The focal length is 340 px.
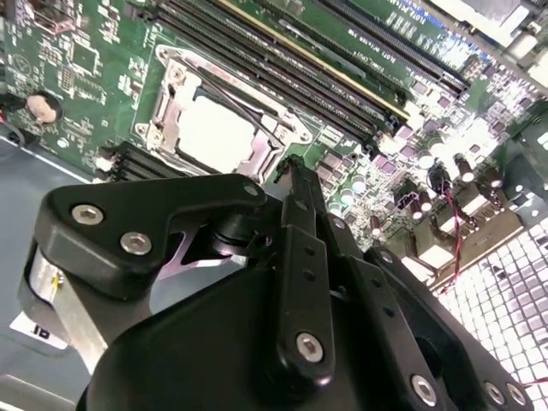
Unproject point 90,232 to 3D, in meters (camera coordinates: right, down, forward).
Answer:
(-0.038, 0.006, 0.070)

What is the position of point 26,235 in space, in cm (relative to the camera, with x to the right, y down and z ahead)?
(-15.5, 2.1, 21.1)

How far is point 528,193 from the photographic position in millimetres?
171

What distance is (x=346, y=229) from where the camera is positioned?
0.418ft

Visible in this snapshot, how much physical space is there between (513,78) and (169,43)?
0.181 m

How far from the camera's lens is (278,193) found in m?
0.133

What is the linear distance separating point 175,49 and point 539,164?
0.197m

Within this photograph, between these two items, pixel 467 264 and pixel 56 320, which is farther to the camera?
pixel 467 264

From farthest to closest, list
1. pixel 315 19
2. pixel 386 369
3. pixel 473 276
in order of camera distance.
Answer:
pixel 473 276
pixel 315 19
pixel 386 369

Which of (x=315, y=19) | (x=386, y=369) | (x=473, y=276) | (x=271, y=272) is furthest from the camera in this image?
(x=473, y=276)

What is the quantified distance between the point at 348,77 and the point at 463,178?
0.094 m

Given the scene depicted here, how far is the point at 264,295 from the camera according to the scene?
0.082m

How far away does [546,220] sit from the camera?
0.165 meters

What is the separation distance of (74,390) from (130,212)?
0.148m

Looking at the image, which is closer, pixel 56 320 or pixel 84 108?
pixel 56 320

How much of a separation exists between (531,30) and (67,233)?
0.477ft

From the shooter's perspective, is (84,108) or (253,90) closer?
(253,90)

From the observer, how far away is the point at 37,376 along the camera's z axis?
169 mm

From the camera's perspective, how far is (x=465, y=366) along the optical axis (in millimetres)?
85

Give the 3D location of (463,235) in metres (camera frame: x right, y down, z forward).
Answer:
(0.117, 0.020, 0.207)

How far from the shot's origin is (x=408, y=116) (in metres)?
0.155

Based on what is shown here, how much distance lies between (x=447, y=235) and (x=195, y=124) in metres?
0.171

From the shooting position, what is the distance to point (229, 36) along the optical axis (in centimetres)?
17.8
